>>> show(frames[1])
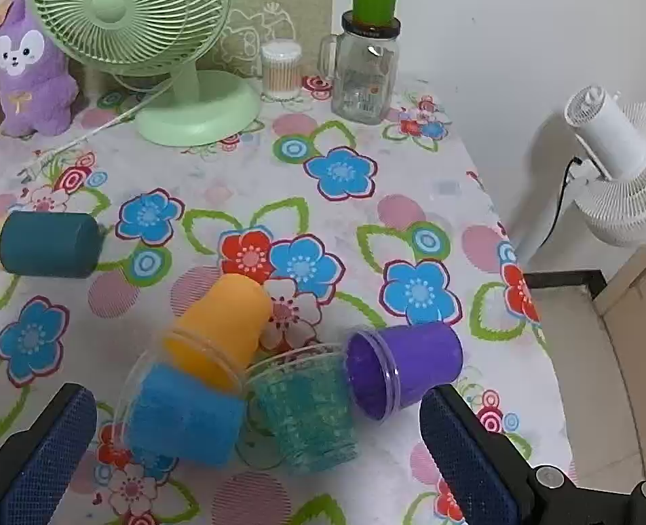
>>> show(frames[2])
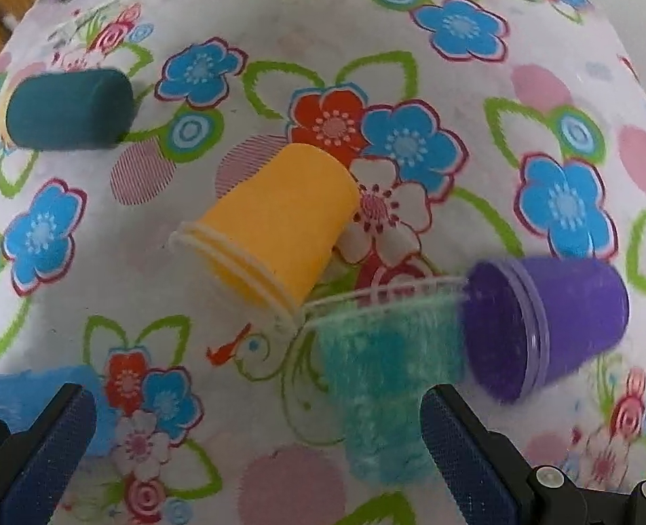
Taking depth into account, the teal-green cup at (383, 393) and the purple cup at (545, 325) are 68 millimetres apart.
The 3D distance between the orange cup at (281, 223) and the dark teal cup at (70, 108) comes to 194 millimetres.
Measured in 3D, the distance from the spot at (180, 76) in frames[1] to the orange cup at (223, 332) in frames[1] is 362 millimetres.
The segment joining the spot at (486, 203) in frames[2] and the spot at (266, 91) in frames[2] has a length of 171 millimetres.
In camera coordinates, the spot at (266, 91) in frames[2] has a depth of 285 millimetres.
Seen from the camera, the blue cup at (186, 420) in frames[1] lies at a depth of 243 millimetres.
